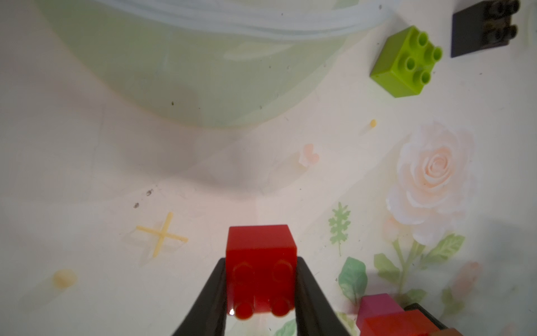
If crop_x is updated from the lime-green brick at (406, 65)'s center x to the square red brick at (261, 252)'s center x, does the crop move toward the right or left?
left
If only the left half of the picture were blacked out, would the black brick at (482, 29) be mostly blacked out too?
no
Zoomed in at the top of this image and scrolling down, which of the black brick at (482, 29) or the square red brick at (261, 252) comes into view first?
the black brick
If you convert top-origin pixel y to y-up coordinates using y' = height - y, which has the smaller y', the lime-green brick at (406, 65) or the square red brick at (261, 252)?
the square red brick
With x increasing toward the image's left edge, which of the square red brick at (261, 252) or the black brick at (482, 29) has the larger x?
the square red brick
Suppose a depth-based mist overlay is applied to the picture. Which of the black brick at (482, 29) or the square red brick at (261, 252) would be hidden more by the mist?
the black brick
